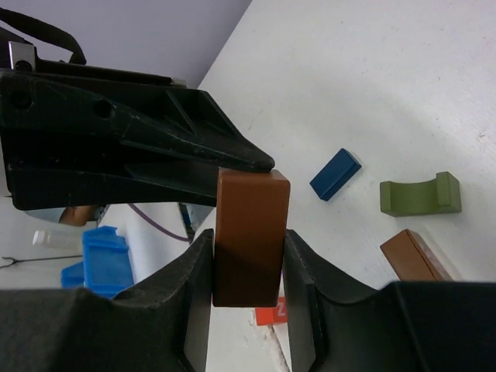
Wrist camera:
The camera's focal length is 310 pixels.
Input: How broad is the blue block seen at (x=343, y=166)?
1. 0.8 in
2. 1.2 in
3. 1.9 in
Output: 2
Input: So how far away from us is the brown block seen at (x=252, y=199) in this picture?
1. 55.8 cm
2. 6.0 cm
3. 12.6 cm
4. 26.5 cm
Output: 3
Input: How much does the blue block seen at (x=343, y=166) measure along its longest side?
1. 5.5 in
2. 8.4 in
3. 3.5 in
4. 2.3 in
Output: 4
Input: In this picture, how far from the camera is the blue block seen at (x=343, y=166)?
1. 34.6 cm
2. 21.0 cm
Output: 1
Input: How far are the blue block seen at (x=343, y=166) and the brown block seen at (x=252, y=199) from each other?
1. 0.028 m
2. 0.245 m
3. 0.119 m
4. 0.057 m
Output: 2
